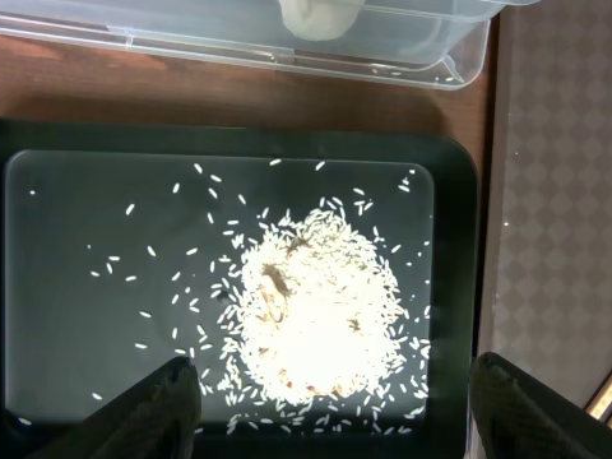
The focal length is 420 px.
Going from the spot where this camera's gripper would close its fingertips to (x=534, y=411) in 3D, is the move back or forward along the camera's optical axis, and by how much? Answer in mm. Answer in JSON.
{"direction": "back", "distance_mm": 31}

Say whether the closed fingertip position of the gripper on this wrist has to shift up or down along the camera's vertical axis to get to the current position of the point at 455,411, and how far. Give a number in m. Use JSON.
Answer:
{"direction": "down", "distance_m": 0.071}

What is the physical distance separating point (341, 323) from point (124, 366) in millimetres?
129

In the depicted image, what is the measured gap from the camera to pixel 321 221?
0.797 feet

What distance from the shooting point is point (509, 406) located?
7.0 centimetres

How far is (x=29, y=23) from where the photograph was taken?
0.782 feet

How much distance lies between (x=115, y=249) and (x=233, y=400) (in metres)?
0.112

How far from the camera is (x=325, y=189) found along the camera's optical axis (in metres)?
0.243

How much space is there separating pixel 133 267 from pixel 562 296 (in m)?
0.259

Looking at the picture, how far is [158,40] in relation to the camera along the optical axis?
0.781 ft

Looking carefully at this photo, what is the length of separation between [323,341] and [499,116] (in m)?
0.171

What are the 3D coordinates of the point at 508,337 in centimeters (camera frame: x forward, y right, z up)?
(24.7, 12.5, -6.6)

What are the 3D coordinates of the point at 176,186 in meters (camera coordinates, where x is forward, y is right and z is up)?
(0.242, -0.074, 0.025)

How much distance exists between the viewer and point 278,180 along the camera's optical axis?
0.242 metres

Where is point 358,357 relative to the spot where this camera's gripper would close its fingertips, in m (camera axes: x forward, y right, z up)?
(0.151, 0.027, -0.043)

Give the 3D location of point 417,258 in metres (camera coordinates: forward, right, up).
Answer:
(0.246, 0.067, -0.017)

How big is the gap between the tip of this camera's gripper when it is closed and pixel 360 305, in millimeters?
152

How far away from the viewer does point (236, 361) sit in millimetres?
246

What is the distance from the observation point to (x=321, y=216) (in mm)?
243

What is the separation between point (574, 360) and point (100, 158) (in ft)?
1.017

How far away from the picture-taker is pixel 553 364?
0.248 metres

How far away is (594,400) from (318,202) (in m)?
0.215
